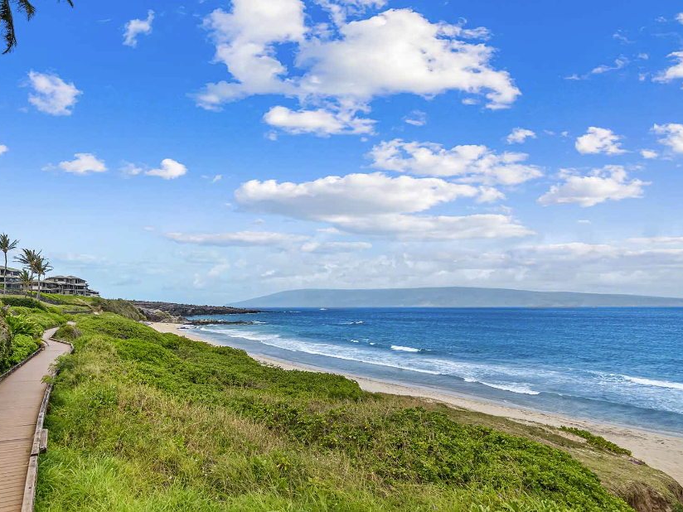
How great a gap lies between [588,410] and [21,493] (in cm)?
2670

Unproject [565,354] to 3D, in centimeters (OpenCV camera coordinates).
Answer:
(2592, 1144, 4953)

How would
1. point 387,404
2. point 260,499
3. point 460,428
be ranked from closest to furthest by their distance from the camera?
1. point 260,499
2. point 460,428
3. point 387,404

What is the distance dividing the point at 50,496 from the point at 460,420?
13953mm

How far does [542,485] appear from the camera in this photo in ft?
26.0

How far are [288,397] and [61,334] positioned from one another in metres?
19.1

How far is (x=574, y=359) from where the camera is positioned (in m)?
45.7

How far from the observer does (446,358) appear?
4494cm

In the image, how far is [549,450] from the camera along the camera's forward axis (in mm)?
10603

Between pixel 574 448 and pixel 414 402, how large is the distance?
24.1 ft

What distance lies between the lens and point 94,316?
128 feet

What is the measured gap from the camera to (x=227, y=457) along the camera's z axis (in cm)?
806

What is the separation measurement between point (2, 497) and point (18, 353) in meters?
13.2

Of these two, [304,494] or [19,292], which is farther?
[19,292]

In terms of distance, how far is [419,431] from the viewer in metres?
10.9

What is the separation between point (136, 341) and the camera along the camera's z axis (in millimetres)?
21923

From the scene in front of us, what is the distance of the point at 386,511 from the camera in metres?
6.40

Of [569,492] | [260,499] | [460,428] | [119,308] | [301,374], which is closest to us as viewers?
[260,499]

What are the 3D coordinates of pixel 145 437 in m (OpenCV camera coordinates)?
(-4.11, 3.81, 8.48)

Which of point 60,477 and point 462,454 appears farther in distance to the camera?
point 462,454

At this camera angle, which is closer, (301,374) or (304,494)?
(304,494)

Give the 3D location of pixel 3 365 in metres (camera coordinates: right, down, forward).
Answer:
(-12.01, 3.91, 14.15)

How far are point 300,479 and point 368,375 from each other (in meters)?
26.7
